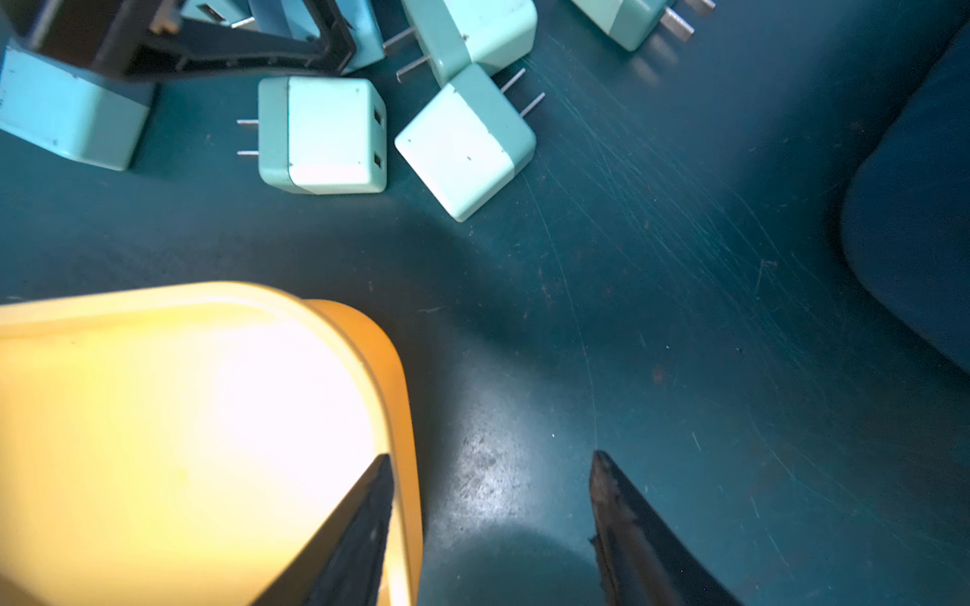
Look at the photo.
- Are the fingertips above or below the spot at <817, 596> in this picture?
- In the picture, the fingertips are above the spot at <817, 596>.
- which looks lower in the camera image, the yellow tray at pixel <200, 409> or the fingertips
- In the camera image, the fingertips appear lower than the yellow tray at pixel <200, 409>.
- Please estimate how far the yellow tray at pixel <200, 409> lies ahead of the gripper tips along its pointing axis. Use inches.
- 2.3 in forward.
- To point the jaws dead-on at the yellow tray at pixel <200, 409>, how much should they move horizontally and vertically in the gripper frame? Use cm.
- Move 13.7 cm to the left and 3.3 cm down.
